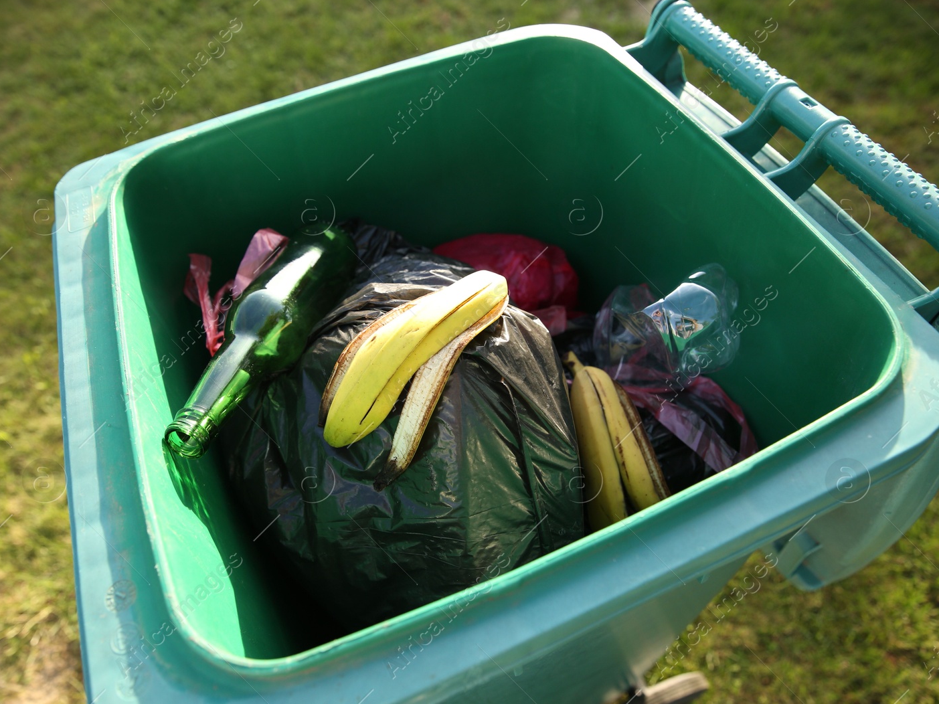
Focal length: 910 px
### Determine the physical width of the green glass bottle at (264, 332). Measure in meters.
0.071 m

### Determine the physical width of the banana peel at (403, 361). Measure in meters.
0.075 m

### Determine the physical width of the black garbage bag at (453, 473). Measure in meters.
0.288 m

### Determine the physical width of the dimpled handle grip at (721, 52). Measure in meters.
0.035 m

